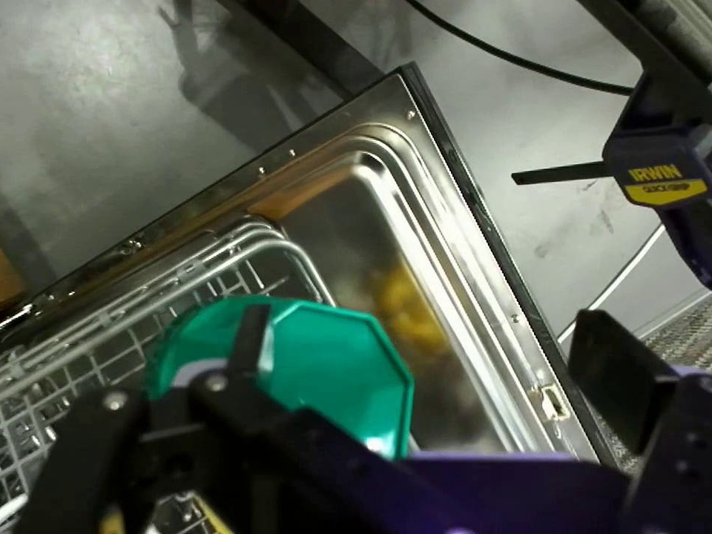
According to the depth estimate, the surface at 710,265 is 35.1 cm from the camera.
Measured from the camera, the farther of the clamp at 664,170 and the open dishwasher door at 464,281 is the open dishwasher door.
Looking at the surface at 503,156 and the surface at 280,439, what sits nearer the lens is the surface at 280,439.
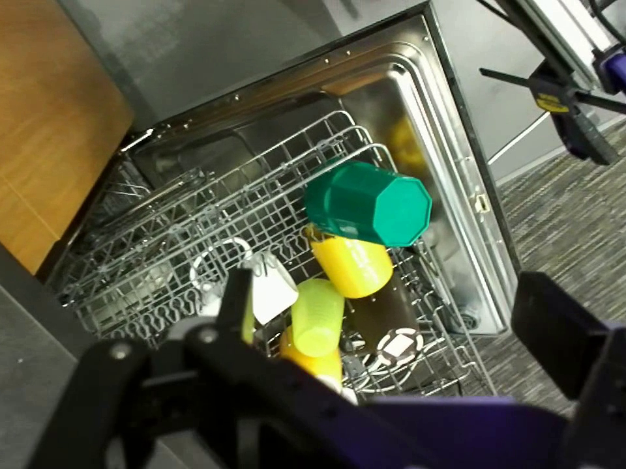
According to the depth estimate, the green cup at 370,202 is 43.4 cm from the camera.
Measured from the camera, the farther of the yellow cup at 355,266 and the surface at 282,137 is the surface at 282,137.
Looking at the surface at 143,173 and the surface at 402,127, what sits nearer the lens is the surface at 402,127.
